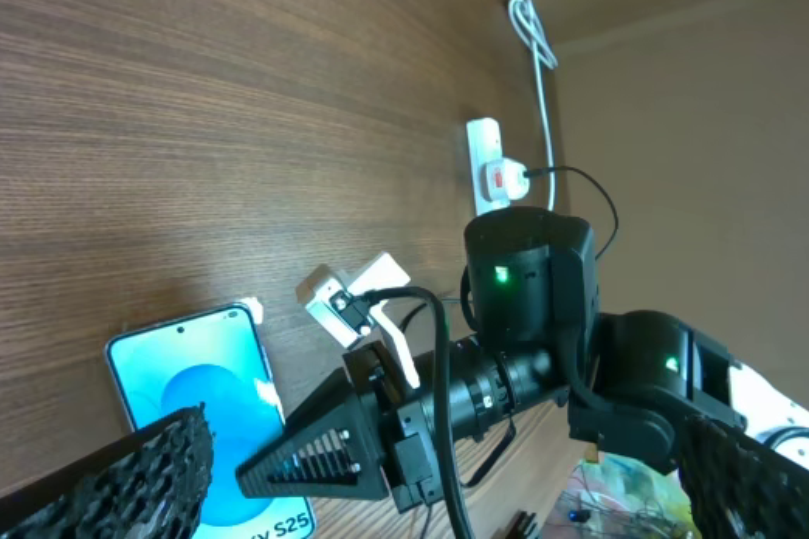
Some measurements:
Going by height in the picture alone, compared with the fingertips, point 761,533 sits lower.
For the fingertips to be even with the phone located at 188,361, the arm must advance 14.7 centimeters.
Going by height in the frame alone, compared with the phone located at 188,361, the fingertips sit lower.
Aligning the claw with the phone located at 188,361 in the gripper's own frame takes 14.4 centimeters to the left and 9.5 centimeters down.
